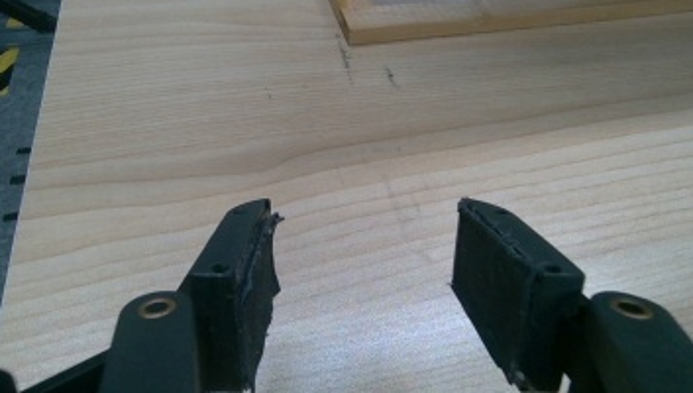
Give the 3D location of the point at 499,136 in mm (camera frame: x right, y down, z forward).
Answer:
(72, -28, 206)

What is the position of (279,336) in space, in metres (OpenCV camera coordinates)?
(-0.023, 0.048, 0.142)

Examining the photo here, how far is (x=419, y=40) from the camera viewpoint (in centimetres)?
24.5

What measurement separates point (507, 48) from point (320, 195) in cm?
14.9

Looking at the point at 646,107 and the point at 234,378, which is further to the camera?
the point at 646,107

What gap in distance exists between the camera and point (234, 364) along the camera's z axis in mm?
73

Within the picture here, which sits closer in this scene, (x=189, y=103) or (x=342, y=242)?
(x=342, y=242)

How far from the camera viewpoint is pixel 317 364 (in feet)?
0.451

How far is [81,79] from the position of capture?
20.5 cm

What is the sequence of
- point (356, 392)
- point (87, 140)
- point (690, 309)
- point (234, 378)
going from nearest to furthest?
point (234, 378)
point (356, 392)
point (690, 309)
point (87, 140)

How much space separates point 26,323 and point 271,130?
0.120m

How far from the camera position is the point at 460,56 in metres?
0.240

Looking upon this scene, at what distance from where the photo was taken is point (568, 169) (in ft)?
0.649

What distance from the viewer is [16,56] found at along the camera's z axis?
1.132 meters

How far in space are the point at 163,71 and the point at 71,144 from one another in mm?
59

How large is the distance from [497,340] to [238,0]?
0.796 feet

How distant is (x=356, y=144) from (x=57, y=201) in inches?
5.00

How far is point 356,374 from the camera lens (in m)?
0.137

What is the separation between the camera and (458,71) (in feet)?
0.758

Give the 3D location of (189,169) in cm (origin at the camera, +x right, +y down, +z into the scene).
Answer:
(-6.7, -1.1, 17.9)

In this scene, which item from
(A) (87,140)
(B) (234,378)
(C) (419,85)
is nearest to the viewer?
(B) (234,378)

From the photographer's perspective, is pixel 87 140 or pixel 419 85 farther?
pixel 419 85

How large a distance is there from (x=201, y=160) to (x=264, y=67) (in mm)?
67
